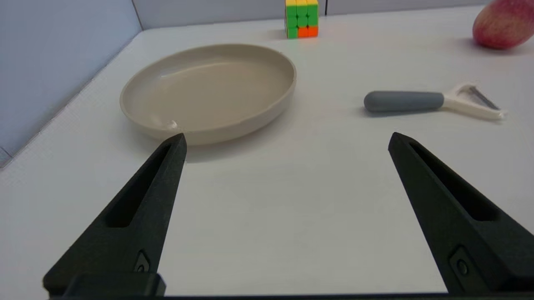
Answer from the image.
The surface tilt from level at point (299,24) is 89°.
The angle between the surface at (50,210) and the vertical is 90°.
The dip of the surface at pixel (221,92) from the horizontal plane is 2°.
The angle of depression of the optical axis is 42°.
